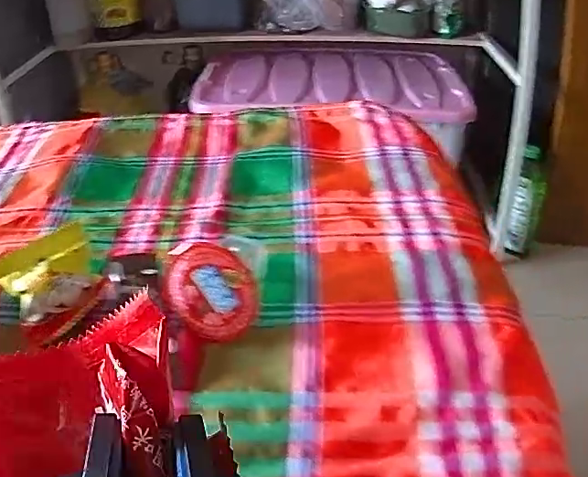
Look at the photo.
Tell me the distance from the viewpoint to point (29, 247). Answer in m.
0.272 metres.

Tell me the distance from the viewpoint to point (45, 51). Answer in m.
1.167 metres.

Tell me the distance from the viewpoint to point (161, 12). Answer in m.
1.203 metres.

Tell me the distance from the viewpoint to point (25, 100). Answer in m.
1.125 metres.

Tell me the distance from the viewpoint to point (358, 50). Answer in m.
1.258 metres.

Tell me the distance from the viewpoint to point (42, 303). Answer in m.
0.253 metres.

